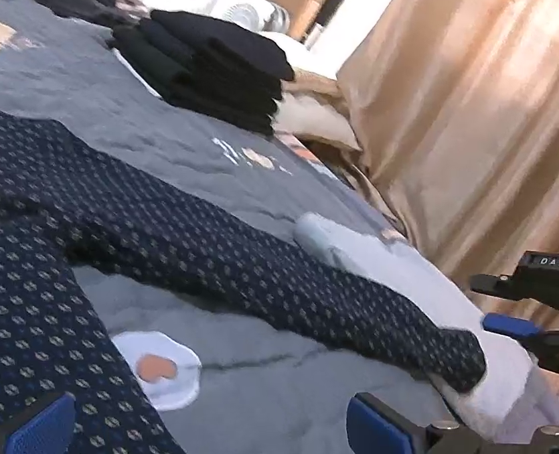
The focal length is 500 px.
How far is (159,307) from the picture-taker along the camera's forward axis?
337 millimetres

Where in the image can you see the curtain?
[531,69]

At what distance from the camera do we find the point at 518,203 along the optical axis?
1329 mm

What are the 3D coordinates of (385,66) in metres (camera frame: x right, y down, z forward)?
(0.360, -0.531, 1.581)

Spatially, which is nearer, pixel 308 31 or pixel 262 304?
pixel 262 304

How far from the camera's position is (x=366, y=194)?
166.8 cm

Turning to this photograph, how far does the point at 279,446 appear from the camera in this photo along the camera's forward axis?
283mm

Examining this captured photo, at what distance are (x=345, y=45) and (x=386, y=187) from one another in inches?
23.40

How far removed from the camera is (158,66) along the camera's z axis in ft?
2.848

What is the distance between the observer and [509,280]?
35.4 centimetres

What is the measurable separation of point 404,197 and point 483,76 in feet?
1.576

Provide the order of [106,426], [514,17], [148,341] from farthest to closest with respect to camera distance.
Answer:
[514,17]
[148,341]
[106,426]

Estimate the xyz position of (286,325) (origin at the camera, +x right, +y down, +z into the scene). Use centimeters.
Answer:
(0.7, 7.8, 39.4)

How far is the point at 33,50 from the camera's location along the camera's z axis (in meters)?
0.721

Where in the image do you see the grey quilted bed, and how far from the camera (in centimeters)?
(36, 56), 69.6 centimeters

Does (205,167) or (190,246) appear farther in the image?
(205,167)

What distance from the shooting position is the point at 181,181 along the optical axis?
0.548 meters

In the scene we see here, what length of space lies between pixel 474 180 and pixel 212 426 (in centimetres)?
136.8

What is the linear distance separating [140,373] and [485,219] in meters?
1.300
